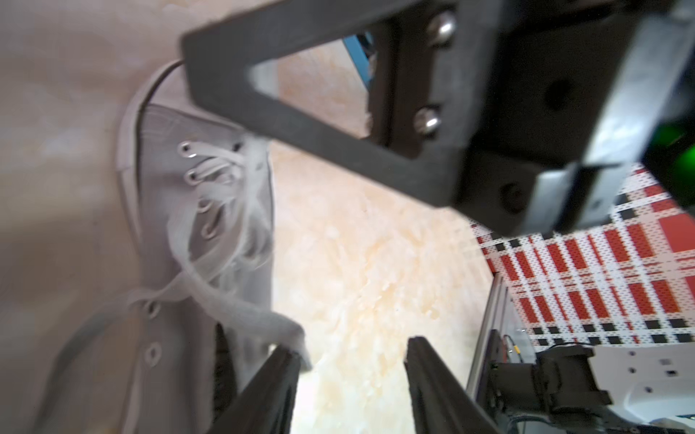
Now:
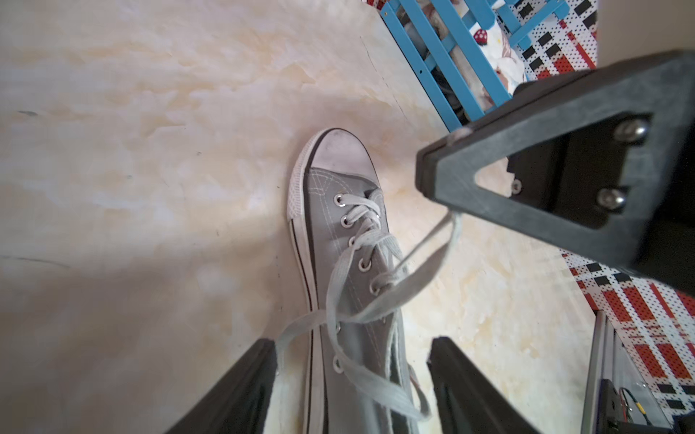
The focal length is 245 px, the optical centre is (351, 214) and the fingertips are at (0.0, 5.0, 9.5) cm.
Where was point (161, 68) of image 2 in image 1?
out of view
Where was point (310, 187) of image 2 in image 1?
[143, 129]
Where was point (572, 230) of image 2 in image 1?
[386, 161]
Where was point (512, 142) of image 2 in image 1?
[297, 25]
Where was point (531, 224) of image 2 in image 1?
[339, 151]
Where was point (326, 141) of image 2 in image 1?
[177, 73]
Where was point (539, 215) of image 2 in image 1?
[348, 142]
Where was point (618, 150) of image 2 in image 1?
[429, 57]
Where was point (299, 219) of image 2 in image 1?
[129, 172]
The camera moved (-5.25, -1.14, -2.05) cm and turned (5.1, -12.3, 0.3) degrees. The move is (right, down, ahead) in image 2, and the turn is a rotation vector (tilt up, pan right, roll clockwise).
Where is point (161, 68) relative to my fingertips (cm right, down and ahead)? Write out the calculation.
Match in image 1: out of view, so can't triangulate
Depth by eye ≈ 18.0 cm
Right of the camera ≈ -14.0 cm
Down from the camera ≈ -10.1 cm
Offset = (right, down, depth) - fingertips = (-14.0, -10.1, 18.0) - (0.0, 5.0, 9.5) = (-14.0, -15.1, 8.5) cm
Between the fingers? no
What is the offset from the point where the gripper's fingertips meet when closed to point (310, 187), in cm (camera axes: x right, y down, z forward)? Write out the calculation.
Match in image 1: (143, 129)
Lens distortion: small
With the camera's turn undone = (143, 129) rotated by (-5.1, 12.3, -0.3) degrees = (224, 163)
Disparity in x = 224 - 310 = -86 px
Pixels from centre = 224 - 351 = -127 px
Depth = (focal length × move right - pixels from centre × move ahead) / disparity = (245 × (-5.25) - (-127) × (-2.05)) / (-86) = (-1286.25 - 260.35) / (-86) = -1546.6 / (-86) = 18.0 cm
Right of the camera ≈ -3.0 cm
Down from the camera ≈ -1.8 cm
Offset = (right, down, depth) - fingertips = (-3.0, -1.8, 18.0) - (0.0, 5.0, 9.5) = (-3.0, -6.8, 8.5) cm
Between the fingers? no
